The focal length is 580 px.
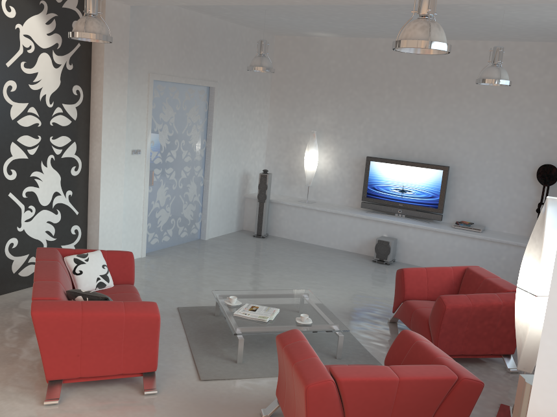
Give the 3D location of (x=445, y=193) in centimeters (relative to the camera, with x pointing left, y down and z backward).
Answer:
(-262, -23, -902)

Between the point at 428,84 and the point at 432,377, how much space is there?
260 inches

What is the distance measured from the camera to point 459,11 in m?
6.59

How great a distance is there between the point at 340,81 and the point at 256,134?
1.74 meters

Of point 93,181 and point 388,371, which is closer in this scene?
point 388,371

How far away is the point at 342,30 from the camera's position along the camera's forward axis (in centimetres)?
897

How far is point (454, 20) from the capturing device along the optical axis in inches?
282

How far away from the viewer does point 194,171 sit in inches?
358

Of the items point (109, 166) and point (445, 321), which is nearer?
point (445, 321)

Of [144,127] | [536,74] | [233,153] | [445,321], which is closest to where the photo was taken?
[445,321]

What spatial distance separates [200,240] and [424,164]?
12.5 feet

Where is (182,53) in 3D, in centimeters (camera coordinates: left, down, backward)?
(137, -222, -823)

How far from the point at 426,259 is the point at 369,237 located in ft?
3.16

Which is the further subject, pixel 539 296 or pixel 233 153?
pixel 233 153

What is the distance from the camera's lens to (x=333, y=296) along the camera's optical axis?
7161mm

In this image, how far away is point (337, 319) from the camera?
5.56 m

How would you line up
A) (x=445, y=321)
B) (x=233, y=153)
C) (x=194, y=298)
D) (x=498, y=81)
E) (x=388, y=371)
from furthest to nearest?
1. (x=233, y=153)
2. (x=194, y=298)
3. (x=498, y=81)
4. (x=445, y=321)
5. (x=388, y=371)

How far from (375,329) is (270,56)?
592 cm

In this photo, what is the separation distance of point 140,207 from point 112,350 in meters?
3.81

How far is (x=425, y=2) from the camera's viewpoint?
368 cm

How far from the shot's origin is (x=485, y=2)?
499cm

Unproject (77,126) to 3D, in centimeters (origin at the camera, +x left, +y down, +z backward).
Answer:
(237, -97, -678)

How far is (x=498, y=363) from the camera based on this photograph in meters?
5.56
